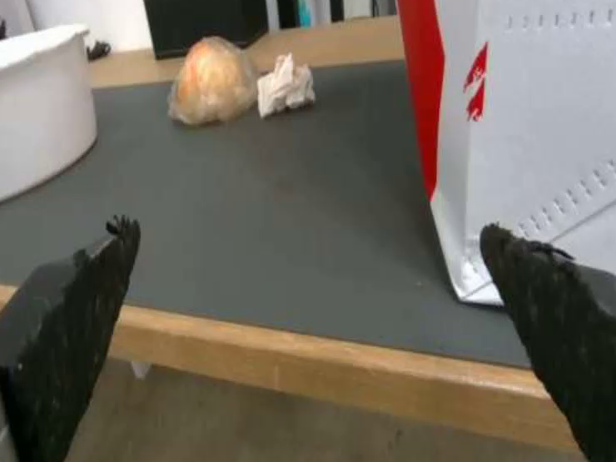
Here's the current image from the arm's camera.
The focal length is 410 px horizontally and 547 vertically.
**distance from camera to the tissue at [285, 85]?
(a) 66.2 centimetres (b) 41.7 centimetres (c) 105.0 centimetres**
b

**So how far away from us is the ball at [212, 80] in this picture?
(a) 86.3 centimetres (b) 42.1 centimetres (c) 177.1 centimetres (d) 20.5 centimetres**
b

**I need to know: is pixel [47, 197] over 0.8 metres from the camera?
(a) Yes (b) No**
b

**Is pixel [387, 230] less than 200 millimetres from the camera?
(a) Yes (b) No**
b

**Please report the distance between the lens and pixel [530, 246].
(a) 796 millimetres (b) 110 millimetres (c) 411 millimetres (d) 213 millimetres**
b

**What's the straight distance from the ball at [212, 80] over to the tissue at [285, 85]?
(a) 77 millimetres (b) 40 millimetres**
a

